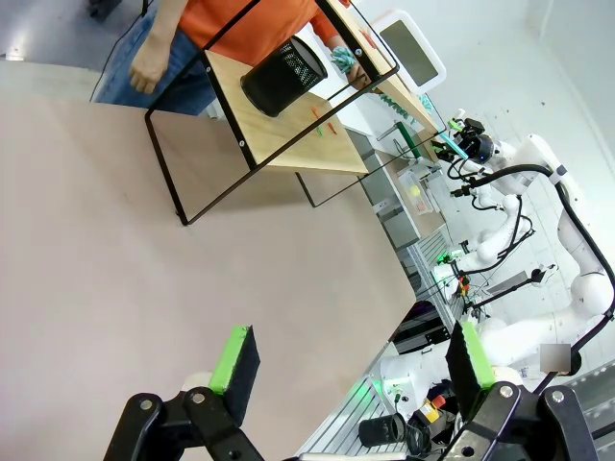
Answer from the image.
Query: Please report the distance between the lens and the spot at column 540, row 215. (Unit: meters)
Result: ~3.18 meters
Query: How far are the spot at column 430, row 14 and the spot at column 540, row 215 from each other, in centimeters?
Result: ~236 centimeters
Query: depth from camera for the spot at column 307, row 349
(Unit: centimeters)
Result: ~59 centimeters
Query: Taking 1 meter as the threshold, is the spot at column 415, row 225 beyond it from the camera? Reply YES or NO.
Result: YES
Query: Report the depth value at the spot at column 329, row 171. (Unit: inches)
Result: ~23 inches
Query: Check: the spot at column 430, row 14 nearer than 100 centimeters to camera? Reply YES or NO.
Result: NO
